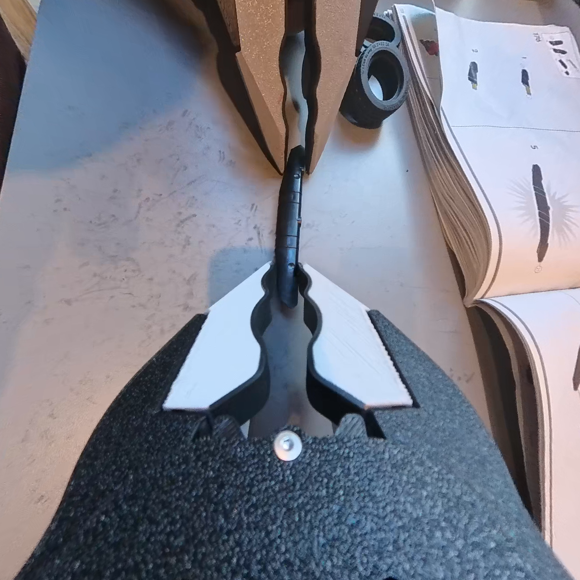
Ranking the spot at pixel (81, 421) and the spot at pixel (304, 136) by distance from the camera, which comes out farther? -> the spot at pixel (304, 136)
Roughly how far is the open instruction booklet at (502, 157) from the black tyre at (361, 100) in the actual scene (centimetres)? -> 10.4 cm
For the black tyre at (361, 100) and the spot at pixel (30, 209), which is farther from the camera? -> the black tyre at (361, 100)
